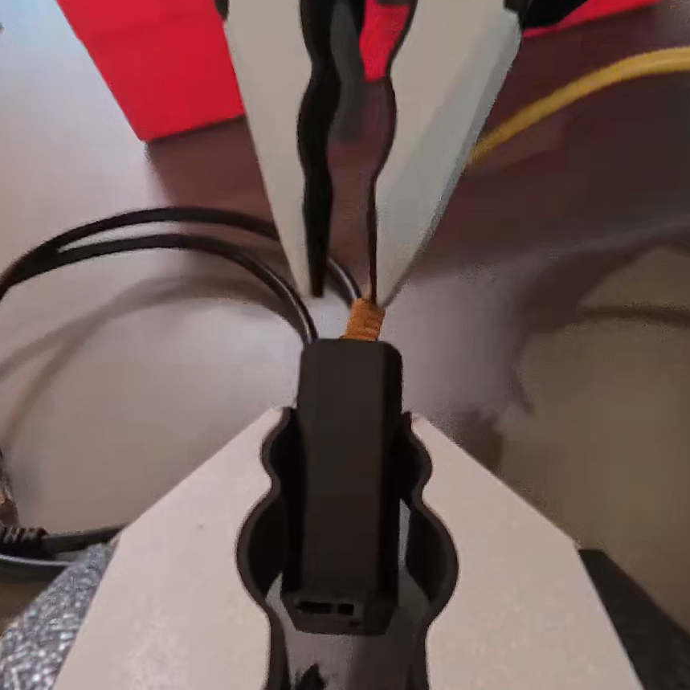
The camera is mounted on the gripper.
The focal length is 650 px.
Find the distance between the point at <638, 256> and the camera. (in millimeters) The depth is 234 mm.
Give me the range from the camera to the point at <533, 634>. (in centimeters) About 7.5 cm from the camera.
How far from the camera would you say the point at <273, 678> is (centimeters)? It's roughly 6.8 cm from the lens.
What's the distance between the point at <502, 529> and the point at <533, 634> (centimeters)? That's roughly 2.1 cm.
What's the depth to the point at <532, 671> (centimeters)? That's 6.9 cm.
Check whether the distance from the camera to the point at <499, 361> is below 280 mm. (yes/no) yes
